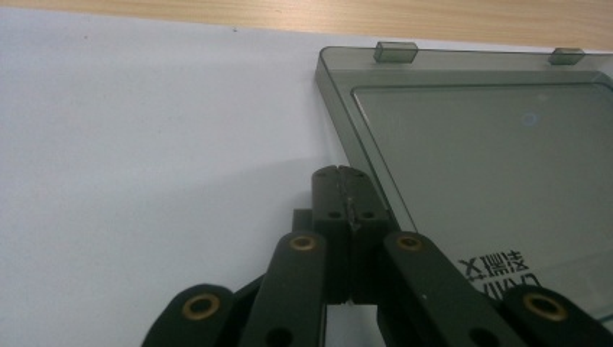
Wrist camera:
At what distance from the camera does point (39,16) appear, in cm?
Roughly 11.7 centimetres.

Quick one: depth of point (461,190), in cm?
Roughly 11.8 centimetres.

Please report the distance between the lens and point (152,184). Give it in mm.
Roughly 102 millimetres.

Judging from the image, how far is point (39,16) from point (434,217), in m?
Roughly 0.161 metres.

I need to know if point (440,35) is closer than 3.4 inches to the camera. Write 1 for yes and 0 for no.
0

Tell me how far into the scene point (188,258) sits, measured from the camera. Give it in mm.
Roughly 95 millimetres.

